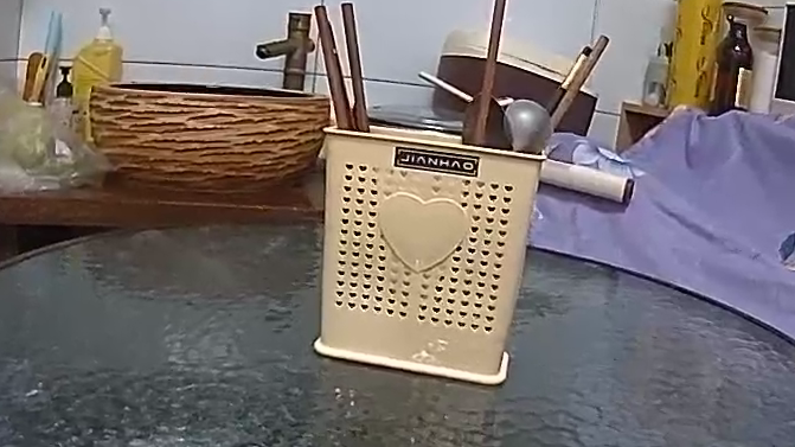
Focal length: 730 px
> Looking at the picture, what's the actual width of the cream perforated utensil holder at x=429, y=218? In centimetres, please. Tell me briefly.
The physical width of the cream perforated utensil holder at x=429, y=218 comes out to 13.3 centimetres.
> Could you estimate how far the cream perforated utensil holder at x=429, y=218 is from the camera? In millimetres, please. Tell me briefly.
The cream perforated utensil holder at x=429, y=218 sits 463 millimetres from the camera.
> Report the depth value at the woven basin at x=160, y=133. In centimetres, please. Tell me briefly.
The z-distance from the camera to the woven basin at x=160, y=133 is 97.2 centimetres.
